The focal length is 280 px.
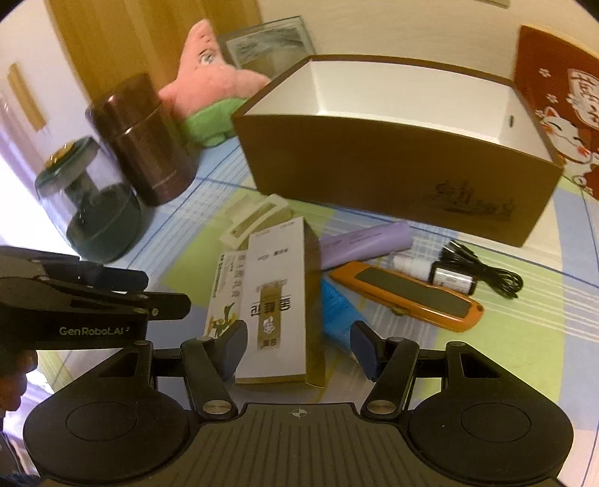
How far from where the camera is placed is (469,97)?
0.329 m

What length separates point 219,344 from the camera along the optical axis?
103mm

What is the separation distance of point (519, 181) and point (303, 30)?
61.1cm

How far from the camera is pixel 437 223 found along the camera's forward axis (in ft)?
0.922

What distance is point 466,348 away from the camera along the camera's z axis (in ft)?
0.258

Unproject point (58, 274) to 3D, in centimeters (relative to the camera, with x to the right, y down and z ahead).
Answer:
(-16.7, 1.1, 14.1)

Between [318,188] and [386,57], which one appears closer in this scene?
[318,188]

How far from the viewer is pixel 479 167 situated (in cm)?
20.1

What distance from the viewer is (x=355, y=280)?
0.824 feet

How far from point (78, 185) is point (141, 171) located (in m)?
0.111

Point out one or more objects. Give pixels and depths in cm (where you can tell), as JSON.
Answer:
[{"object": "white-gold carton", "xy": [277, 296], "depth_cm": 21.2}, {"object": "purple tube", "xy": [367, 240], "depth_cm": 26.7}, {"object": "black cable", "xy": [487, 270]}, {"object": "blue tube", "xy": [337, 307], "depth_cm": 23.7}, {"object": "brown box", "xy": [393, 176], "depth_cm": 25.6}, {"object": "small spray bottle", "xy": [434, 274], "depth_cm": 23.4}]

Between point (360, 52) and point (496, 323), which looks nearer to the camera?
point (496, 323)

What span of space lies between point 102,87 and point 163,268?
317 millimetres

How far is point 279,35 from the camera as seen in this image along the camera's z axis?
0.499 m

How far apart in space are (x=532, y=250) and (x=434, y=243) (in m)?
0.131

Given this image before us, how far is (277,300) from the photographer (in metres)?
0.210

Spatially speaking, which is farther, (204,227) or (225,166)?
(225,166)

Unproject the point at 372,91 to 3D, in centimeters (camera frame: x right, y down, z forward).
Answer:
(12.6, -28.2, 40.3)
